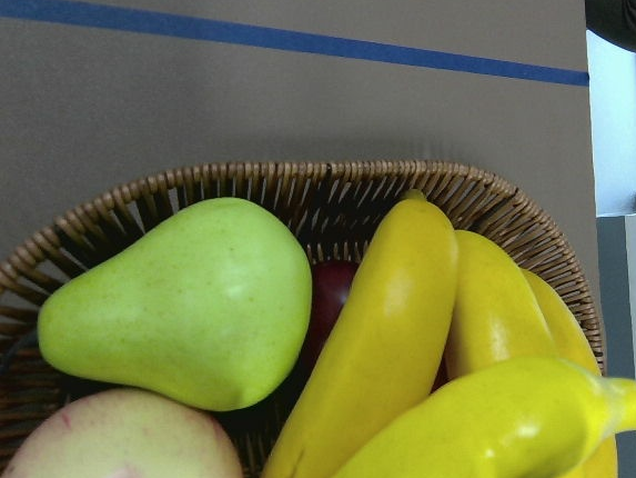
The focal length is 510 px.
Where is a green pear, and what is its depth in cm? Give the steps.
Location: (193, 316)
Edges: (90, 269), (306, 326)
Apparent size = √((306 − 90)² + (326 − 269)²) = 223 px
True size ≈ 7.5 cm
Depth = focal length × true size / apparent size = 510 × 7.5 / 223 = 17.2 cm
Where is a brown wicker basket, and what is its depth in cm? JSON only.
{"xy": [331, 205], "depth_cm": 23.4}
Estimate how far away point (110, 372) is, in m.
0.167
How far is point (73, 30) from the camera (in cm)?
21.0
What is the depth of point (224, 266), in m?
0.166
